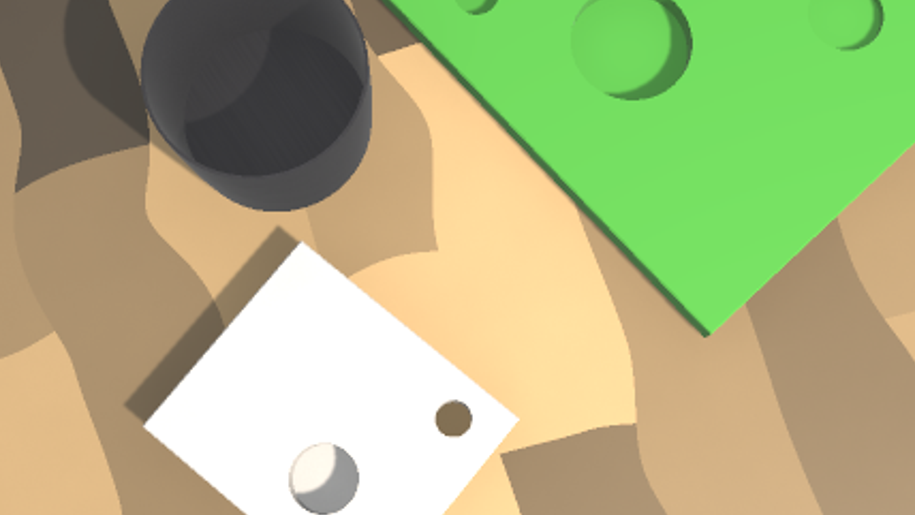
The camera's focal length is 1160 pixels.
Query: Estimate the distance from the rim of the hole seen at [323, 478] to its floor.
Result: 1.1 cm
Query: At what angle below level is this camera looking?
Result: 80 degrees
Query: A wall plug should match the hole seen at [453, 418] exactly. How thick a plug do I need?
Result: 1.1 cm
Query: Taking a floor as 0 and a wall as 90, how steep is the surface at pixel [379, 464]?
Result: 0 degrees
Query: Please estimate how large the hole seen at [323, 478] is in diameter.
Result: 2.1 cm
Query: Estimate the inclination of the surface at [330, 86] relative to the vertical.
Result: 90 degrees
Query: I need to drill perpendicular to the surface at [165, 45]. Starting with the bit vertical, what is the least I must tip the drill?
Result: 89 degrees
